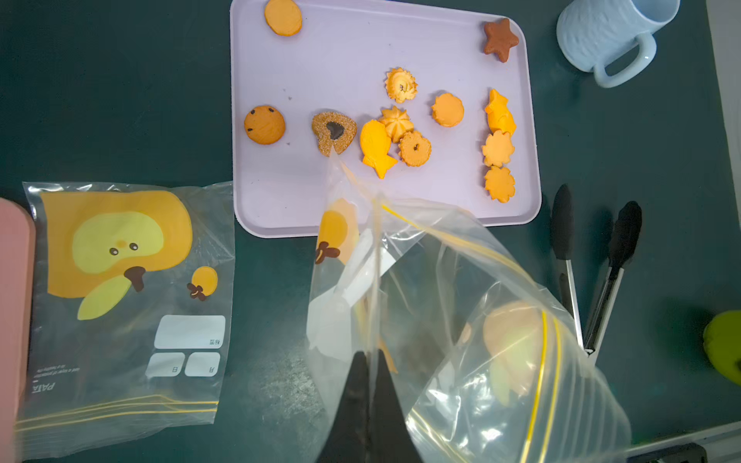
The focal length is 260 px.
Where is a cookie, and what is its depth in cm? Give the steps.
Pixel: (414, 149)
Edge pixels: (402, 138), (427, 161)
Size in pixels = √((427 − 402)² + (161 − 138)²) = 34 px
Real size ≈ 4.0 cm
Depth = focal length × real size ÷ size in pixels = 260 × 4.0 ÷ 34 = 30.6 cm
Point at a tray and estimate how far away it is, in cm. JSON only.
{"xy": [320, 60], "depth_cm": 30.9}
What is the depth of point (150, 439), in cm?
25.0
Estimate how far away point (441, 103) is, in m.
0.323
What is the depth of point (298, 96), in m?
0.301
